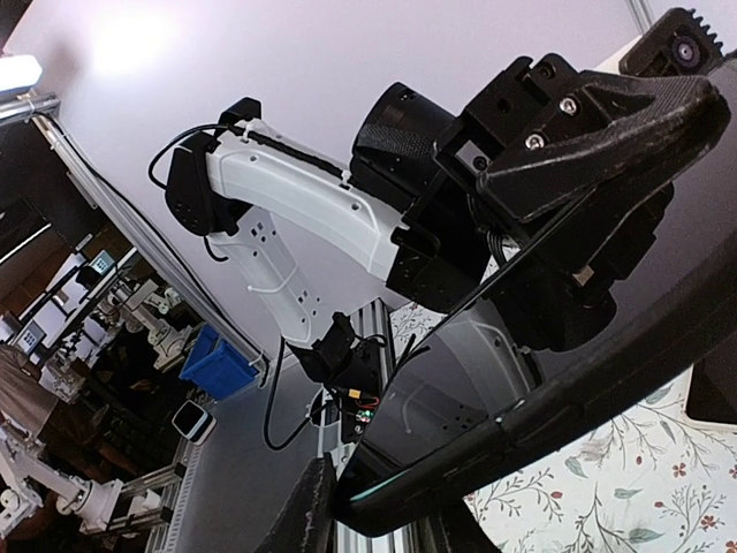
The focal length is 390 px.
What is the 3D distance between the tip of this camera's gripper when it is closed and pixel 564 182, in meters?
0.097

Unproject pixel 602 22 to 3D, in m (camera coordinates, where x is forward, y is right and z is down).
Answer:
(0.516, 0.416, -0.452)

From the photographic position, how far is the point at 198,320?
1.298 meters

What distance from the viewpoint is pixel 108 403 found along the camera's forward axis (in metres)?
2.727

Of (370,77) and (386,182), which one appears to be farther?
(370,77)

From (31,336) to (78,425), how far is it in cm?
102.7

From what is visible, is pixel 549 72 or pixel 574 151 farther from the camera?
pixel 549 72

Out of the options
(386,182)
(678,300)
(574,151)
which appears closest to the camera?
(678,300)

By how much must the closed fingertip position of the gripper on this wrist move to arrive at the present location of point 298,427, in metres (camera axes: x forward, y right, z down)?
(0.505, -0.118, 0.196)

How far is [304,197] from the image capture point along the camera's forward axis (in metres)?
0.280

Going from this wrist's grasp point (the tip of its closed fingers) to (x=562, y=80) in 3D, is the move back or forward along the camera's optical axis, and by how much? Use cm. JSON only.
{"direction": "forward", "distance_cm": 3.5}

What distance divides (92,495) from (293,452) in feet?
2.052

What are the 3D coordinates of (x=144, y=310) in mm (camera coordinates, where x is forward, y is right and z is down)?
(1208, -786, 124)

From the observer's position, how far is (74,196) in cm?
69.7

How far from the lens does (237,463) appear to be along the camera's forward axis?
2.050 ft

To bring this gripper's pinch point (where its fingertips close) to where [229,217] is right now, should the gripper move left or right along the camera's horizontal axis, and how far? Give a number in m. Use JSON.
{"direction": "left", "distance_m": 0.139}

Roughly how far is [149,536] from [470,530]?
2.857ft

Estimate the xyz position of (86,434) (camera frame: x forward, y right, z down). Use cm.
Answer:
(213.3, -202.4, 114.2)

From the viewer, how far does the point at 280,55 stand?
0.550m

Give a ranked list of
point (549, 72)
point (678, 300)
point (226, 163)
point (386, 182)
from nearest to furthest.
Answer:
point (678, 300)
point (549, 72)
point (386, 182)
point (226, 163)

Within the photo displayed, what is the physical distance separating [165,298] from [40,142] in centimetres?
71.4

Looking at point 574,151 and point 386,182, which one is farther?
point 386,182

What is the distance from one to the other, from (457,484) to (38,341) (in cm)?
378.4

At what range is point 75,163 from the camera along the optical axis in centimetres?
57.9

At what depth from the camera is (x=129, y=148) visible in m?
0.603

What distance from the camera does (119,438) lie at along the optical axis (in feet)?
8.876

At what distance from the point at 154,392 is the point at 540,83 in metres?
4.212
